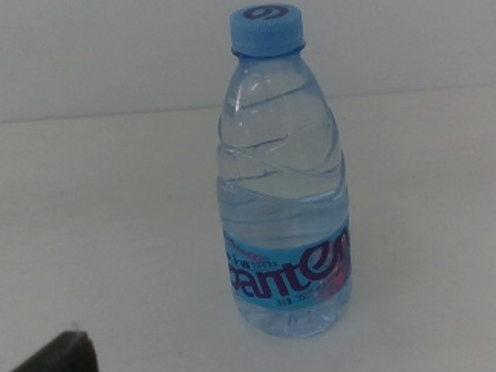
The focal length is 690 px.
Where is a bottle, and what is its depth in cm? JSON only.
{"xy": [280, 158], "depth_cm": 31.5}
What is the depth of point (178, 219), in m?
0.475
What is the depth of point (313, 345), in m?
0.359
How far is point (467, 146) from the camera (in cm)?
53.8
